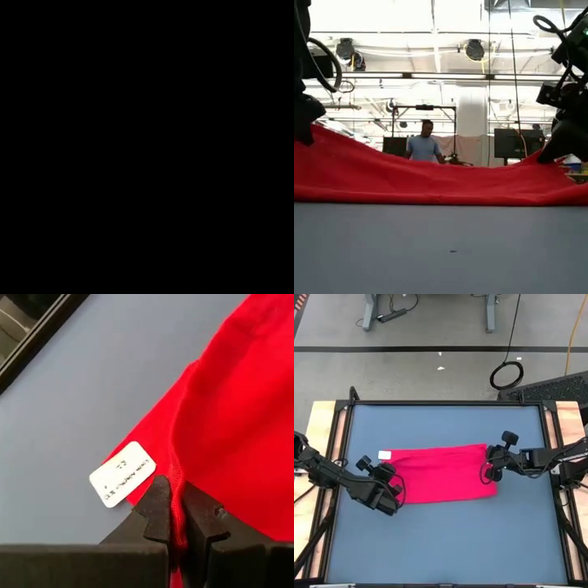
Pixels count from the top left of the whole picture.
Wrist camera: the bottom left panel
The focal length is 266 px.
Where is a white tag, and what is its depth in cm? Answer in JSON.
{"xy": [122, 474], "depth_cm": 22.4}
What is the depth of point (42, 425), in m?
0.30
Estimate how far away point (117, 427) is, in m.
0.24
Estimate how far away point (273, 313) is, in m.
0.19
